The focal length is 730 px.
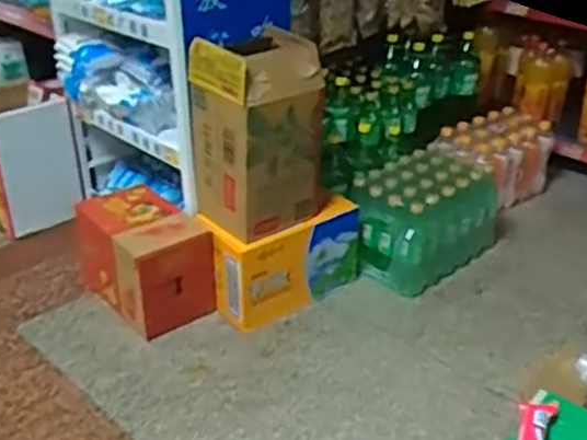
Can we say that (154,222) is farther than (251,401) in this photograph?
Yes

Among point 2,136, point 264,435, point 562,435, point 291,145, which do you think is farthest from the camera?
point 2,136

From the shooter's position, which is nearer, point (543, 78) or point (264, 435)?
point (264, 435)

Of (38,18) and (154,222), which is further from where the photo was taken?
(38,18)

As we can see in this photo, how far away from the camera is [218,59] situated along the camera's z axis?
1.440 m

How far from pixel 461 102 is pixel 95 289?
116.8 cm

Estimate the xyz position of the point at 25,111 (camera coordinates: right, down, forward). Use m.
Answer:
(-0.732, -0.298, 1.999)

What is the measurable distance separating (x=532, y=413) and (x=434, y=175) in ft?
3.436

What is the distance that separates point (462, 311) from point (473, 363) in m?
0.194

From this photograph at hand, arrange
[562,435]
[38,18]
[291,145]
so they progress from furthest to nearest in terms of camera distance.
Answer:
1. [38,18]
2. [291,145]
3. [562,435]

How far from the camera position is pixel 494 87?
2450 millimetres

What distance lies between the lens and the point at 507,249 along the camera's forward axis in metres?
1.874

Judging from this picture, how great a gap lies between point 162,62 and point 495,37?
3.948 ft

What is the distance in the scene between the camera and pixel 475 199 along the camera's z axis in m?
1.767

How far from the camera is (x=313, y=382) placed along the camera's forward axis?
58.63 inches

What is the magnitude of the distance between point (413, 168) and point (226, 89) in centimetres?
64.0

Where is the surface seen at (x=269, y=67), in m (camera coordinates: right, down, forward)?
(-0.048, -0.311, 1.480)

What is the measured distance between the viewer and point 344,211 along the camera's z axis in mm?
1658

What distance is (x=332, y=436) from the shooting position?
135.2 cm

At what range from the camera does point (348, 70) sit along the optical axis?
2.147 m

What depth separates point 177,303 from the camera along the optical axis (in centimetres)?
164.1

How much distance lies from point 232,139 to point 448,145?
2.360 ft

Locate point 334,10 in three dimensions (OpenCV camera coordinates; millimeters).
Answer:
(107, -548, 1898)
